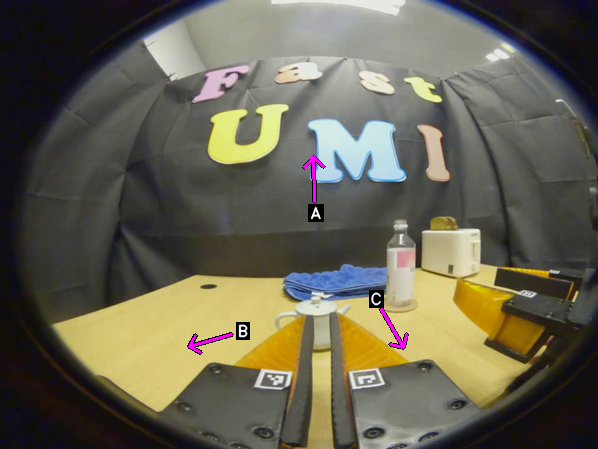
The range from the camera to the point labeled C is 8.2 inches.
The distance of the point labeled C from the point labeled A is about 28.8 inches.
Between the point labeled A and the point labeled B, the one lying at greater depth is the point labeled A.
